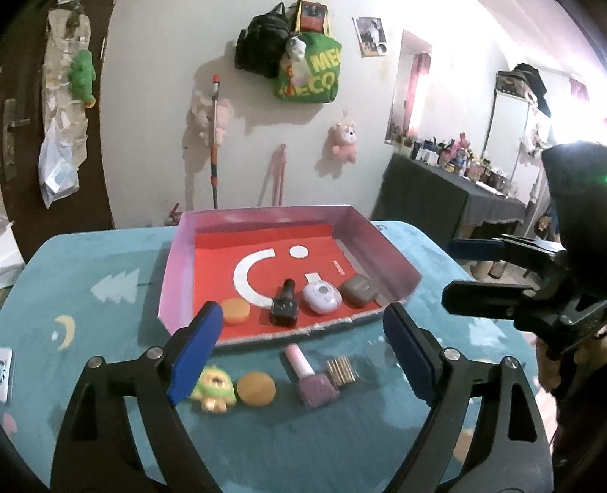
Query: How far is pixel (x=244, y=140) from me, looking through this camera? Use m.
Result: about 1.156 metres
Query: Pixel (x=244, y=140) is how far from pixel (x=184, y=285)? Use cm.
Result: about 106.7 centimetres
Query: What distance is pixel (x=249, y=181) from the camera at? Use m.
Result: about 1.295 metres
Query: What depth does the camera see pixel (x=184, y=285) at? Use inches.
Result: about 11.5 inches
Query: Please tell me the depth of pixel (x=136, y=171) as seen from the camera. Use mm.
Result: about 1030 millimetres
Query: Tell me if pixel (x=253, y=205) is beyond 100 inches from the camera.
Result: no
